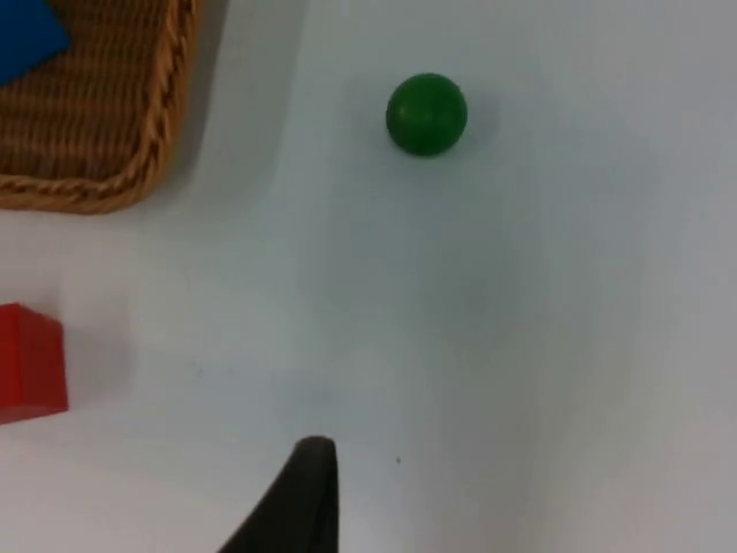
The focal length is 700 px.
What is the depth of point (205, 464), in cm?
36.0
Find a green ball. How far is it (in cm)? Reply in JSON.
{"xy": [426, 114], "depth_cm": 37.0}
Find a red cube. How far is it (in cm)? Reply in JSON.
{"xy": [29, 360], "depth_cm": 33.5}
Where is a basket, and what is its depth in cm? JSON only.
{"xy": [93, 138], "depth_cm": 39.2}
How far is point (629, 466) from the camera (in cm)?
35.8
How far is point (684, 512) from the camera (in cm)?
35.2
